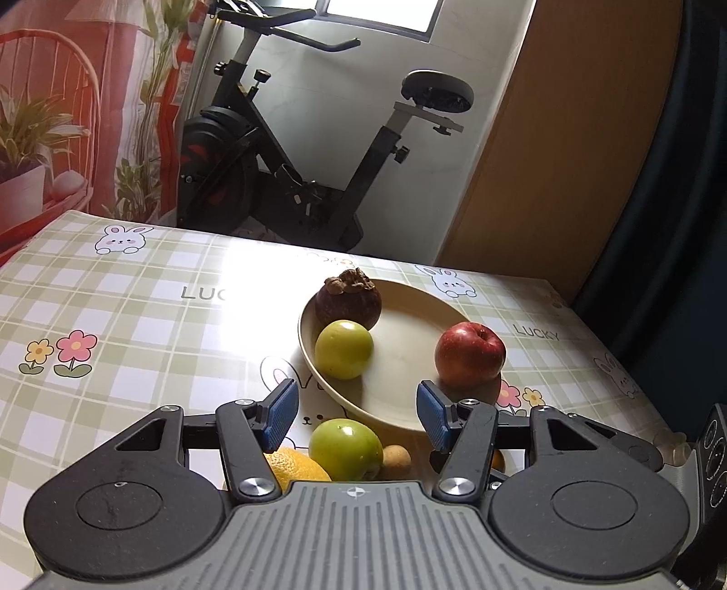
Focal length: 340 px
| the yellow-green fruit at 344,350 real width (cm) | 4.5 |
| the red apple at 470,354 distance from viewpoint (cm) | 26.7 |
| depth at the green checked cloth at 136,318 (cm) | 26.6 |
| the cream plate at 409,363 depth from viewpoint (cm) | 31.5 |
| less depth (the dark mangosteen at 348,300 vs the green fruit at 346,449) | green fruit |
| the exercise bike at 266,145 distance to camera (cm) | 97.6 |
